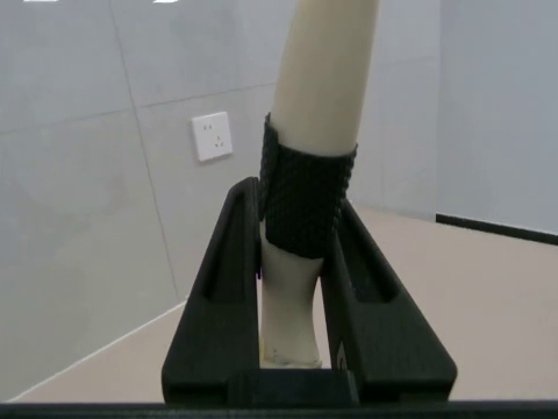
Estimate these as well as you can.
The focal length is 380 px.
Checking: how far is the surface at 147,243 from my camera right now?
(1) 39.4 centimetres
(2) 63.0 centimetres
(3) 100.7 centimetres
2
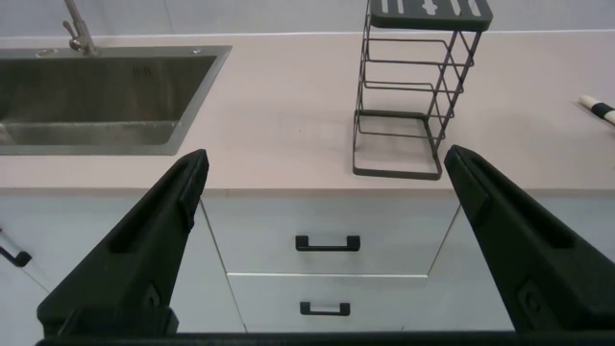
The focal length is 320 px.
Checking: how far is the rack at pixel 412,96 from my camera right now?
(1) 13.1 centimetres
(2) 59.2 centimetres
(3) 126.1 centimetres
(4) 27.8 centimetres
2
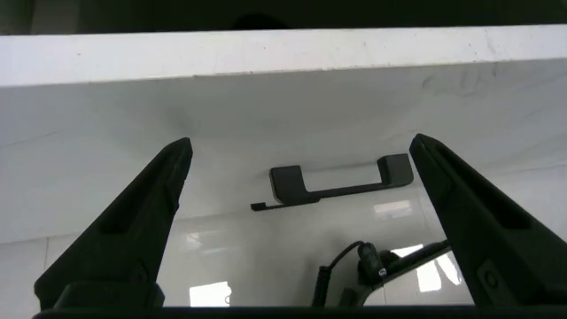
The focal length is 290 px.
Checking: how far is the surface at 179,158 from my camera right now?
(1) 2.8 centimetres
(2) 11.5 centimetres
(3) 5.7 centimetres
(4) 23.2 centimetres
2
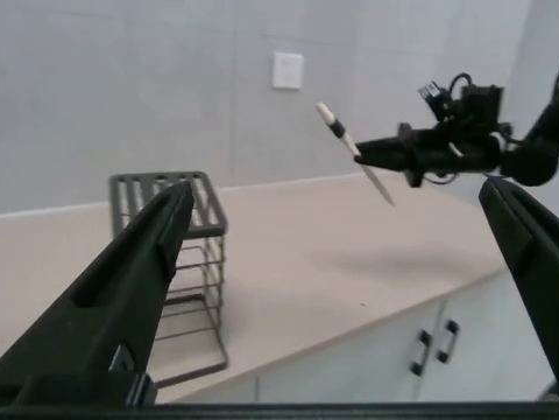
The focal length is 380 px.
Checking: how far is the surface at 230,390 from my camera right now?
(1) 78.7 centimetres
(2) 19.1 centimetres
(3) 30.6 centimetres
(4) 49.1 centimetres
4
